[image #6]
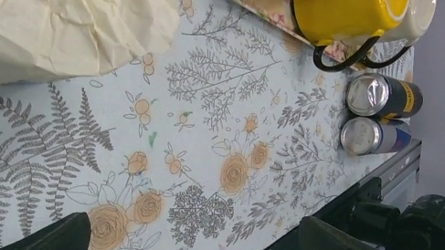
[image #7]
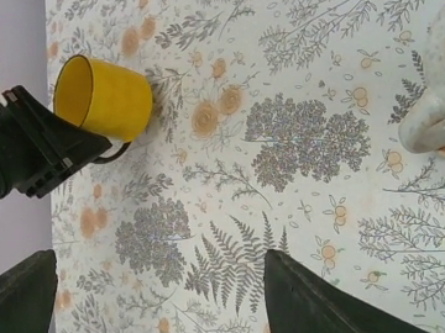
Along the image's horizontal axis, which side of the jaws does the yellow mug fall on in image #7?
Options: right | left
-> left
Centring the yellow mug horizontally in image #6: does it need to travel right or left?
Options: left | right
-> left
